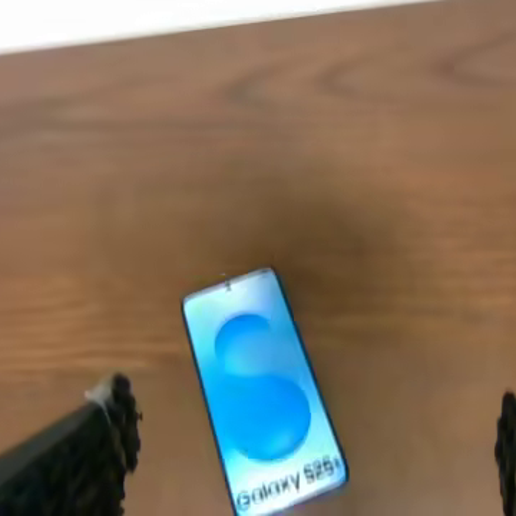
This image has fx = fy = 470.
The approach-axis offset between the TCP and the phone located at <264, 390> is 16.8 cm.
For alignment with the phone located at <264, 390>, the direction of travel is left.
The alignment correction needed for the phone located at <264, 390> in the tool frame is 3.7 cm to the left and 14.3 cm down.
